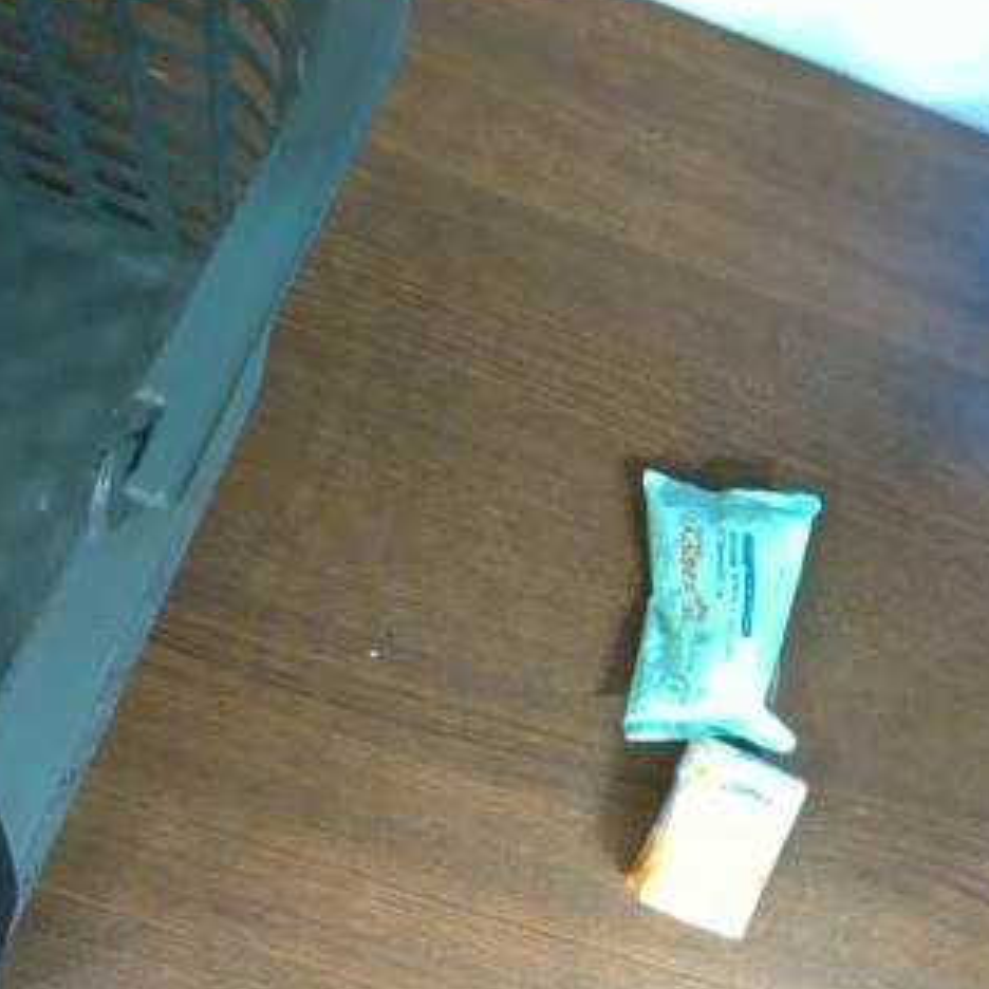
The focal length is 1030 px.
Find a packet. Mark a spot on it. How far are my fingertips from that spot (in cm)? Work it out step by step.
Where the fingertips would meet: pixel (515, 840), depth ≈ 9.5 cm
Packet: pixel (730, 537), depth ≈ 49.1 cm
Ahead = object depth − fingertip depth = 49.1 − 9.5 = 39.6 cm
Right of the fingertips ≈ 9.8 cm
Down from the fingertips ≈ -0.5 cm
Total distance = √(ahead² + right² + down²) = √(39.6² + 9.8² + (-0.5)²) = 40.8 cm
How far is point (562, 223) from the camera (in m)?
0.54
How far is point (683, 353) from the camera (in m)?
0.54
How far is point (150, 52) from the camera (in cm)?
35.0
